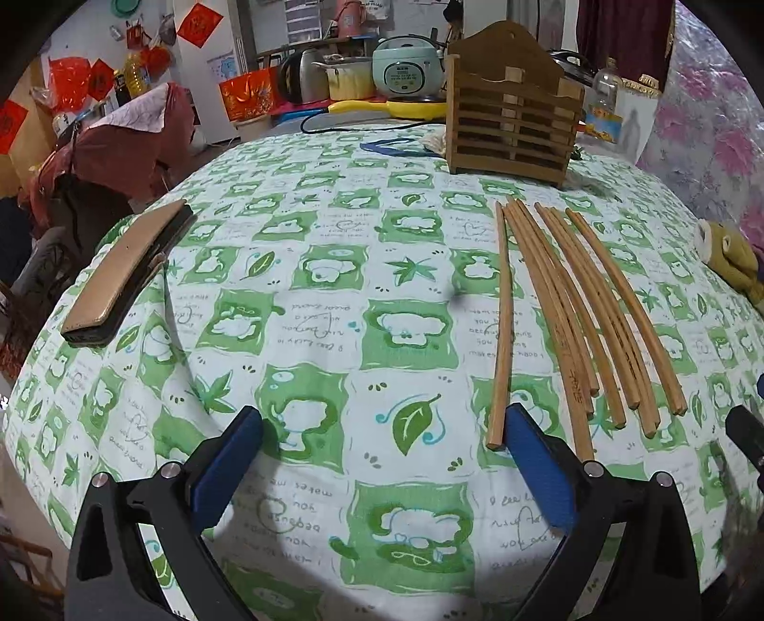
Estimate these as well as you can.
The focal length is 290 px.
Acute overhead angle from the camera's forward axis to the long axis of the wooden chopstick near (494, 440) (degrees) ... 16
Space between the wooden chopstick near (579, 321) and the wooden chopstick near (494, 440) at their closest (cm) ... 1
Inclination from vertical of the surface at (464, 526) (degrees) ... 90
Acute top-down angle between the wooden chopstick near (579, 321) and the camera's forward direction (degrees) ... 8
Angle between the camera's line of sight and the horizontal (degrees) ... 47
